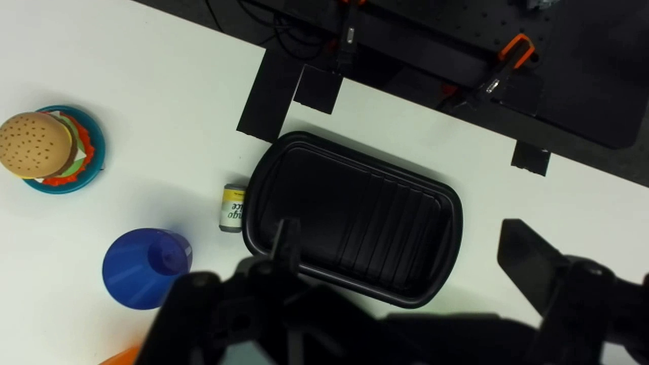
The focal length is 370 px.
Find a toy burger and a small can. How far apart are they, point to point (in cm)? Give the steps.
Toy burger: at (38, 146), depth ~ 36.8 cm
Small can: at (233, 208), depth ~ 42.9 cm
Difference in the image plane ~ 19.0 cm
Depth difference = 42.9 - 36.8 = 6.1 cm
Distance = sqrt(difference in the image plane**2 + depth difference**2) = sqrt(19.0**2 + 6.1**2) = 20.0 cm
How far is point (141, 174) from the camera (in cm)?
44.3
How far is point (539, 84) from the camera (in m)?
0.457
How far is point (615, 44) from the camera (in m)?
0.466
